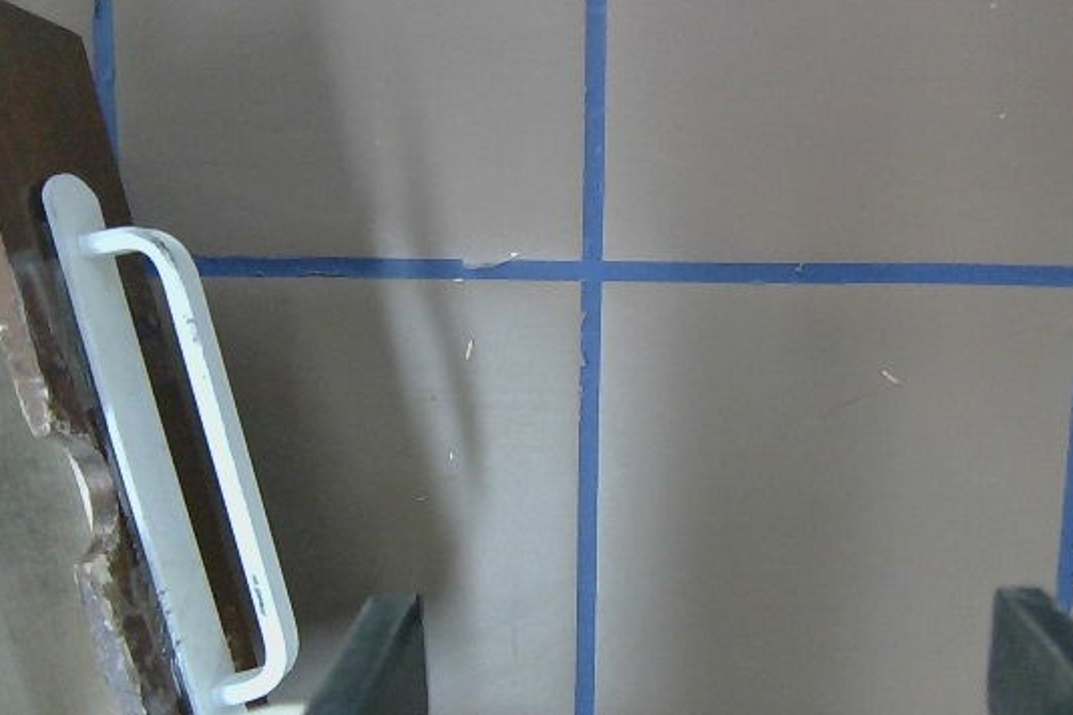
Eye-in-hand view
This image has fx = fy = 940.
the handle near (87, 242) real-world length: 0.165 meters
